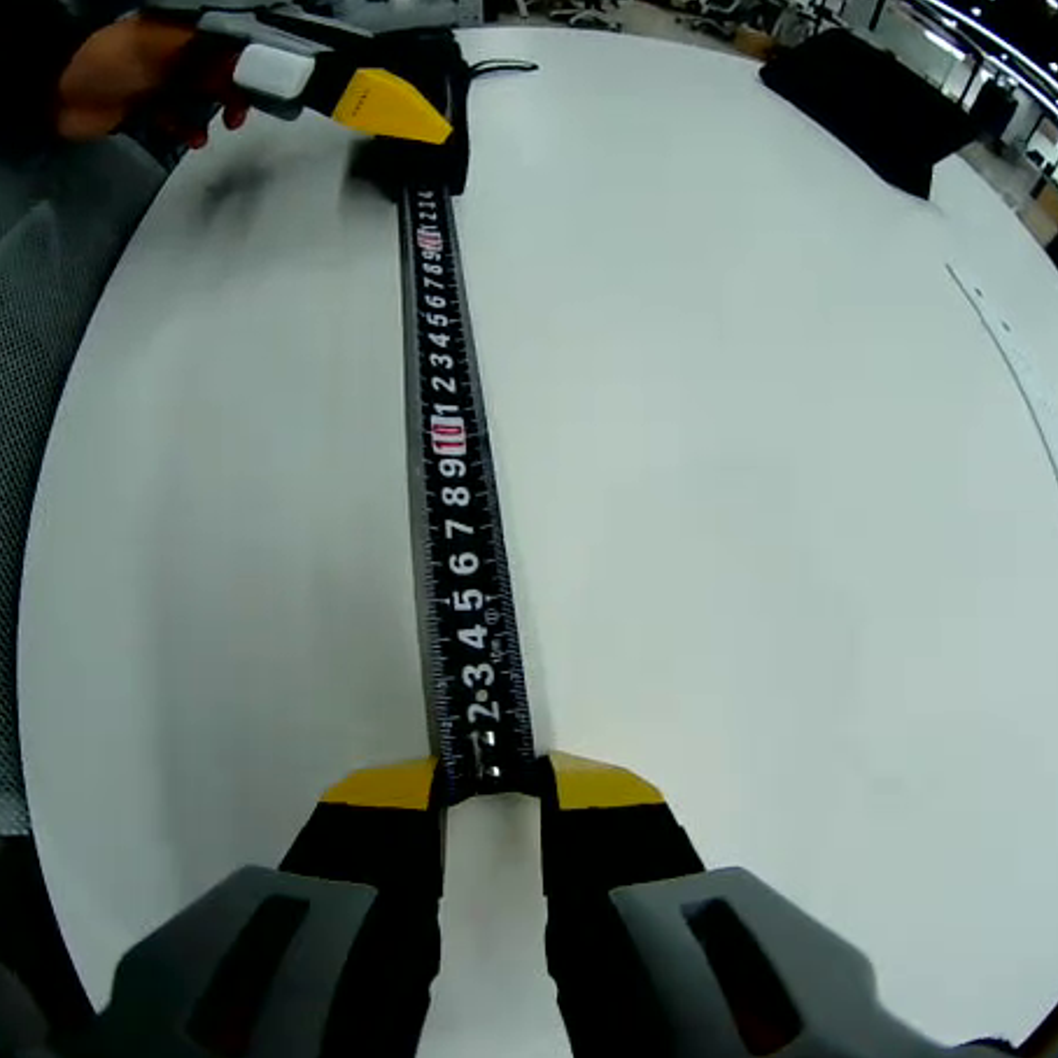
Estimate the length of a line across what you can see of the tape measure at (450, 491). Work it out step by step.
Physical span ≈ 2.4 cm
Edges: (413, 497), (494, 485)
Apparent span = √((494 − 413)² + (497 − 485)²) = 82 px
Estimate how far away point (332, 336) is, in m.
0.17
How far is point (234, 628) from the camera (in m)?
0.14
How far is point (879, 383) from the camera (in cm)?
16.6
